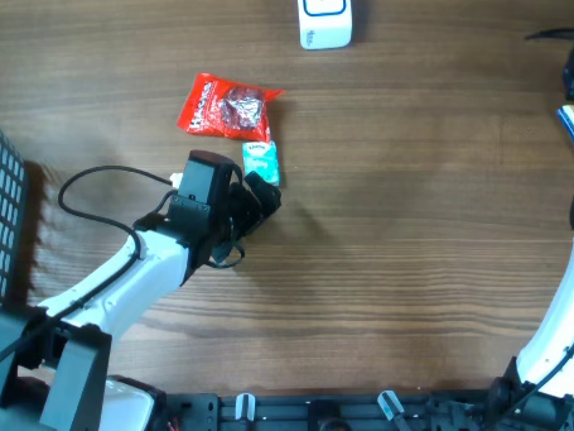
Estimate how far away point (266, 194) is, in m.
0.80
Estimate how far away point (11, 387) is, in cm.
45.6
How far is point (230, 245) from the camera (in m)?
0.81
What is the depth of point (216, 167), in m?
0.68
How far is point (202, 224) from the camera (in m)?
0.69
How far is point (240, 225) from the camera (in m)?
0.79
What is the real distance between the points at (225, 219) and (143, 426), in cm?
26.6
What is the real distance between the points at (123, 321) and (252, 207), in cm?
31.1
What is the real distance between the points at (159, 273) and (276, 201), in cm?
26.0
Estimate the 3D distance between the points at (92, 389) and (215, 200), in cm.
30.8
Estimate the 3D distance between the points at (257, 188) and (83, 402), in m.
0.43
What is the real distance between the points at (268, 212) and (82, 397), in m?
0.42
